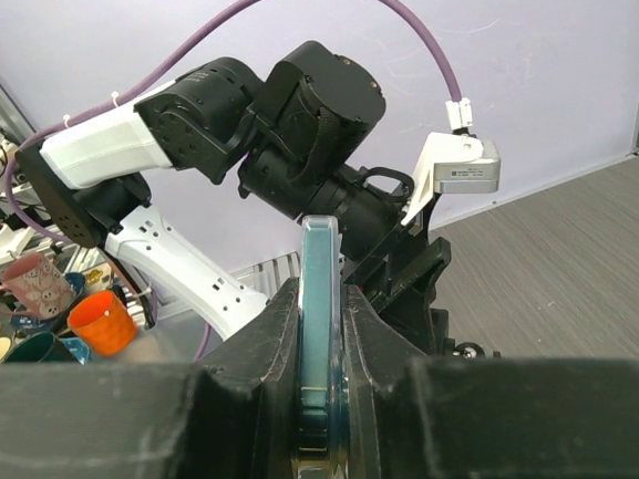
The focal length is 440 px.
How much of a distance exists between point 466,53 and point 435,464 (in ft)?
2.536

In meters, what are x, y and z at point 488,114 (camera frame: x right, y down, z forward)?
(0.302, -0.223, 0.762)

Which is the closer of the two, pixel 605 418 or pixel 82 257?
pixel 605 418

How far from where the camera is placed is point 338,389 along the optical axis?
98mm

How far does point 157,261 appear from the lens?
1.588 ft

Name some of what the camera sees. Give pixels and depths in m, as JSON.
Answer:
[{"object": "phone", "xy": [319, 308], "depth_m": 0.111}]

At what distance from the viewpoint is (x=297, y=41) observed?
0.647 metres

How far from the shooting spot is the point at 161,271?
0.488 meters

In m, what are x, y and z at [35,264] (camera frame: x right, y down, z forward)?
(-0.549, 0.049, 0.845)

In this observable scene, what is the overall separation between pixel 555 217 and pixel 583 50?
11.41 inches

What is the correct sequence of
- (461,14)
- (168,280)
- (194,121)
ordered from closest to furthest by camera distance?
(194,121), (168,280), (461,14)

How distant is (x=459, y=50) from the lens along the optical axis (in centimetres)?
69.1

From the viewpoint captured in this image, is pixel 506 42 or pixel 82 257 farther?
pixel 82 257

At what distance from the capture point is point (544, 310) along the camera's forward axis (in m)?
0.584

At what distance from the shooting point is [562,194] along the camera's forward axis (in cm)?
75.9

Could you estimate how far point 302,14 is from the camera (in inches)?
24.76

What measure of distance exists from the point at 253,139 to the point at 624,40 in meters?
0.759
